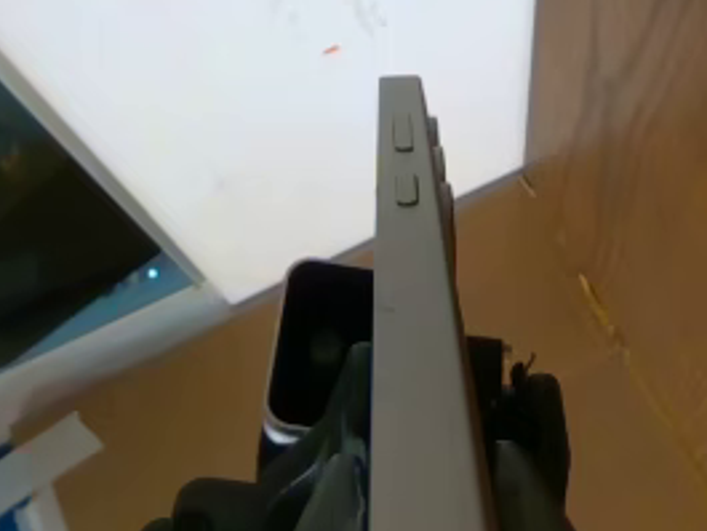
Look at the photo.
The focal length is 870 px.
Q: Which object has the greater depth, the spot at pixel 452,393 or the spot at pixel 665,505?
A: the spot at pixel 665,505
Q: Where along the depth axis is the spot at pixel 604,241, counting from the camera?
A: 30.1 in
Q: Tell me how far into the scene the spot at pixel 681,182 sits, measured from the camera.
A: 21.7 in
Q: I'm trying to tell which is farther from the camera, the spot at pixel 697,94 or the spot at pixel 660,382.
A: the spot at pixel 660,382
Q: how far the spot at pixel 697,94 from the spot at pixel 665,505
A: 18.6 in
